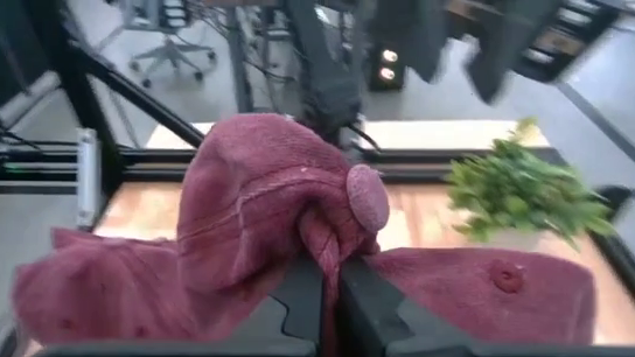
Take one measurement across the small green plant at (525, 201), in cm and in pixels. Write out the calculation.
Actual size ≈ 13.8 cm
Edge pixels: (468, 236), (576, 171)
Size in pixels = √((576 - 468)² + (236 - 171)²) = 126 px
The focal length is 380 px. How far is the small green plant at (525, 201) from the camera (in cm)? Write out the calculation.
Depth = focal length × actual size / size in pixels = 380 × 13.8 / 126 = 41.6 cm
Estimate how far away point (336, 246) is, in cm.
9.0
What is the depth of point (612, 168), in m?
1.88
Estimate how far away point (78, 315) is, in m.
0.28
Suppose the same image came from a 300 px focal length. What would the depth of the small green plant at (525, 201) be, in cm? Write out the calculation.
Depth = focal length × actual size / size in pixels = 300 × 13.8 / 126 = 32.9 cm
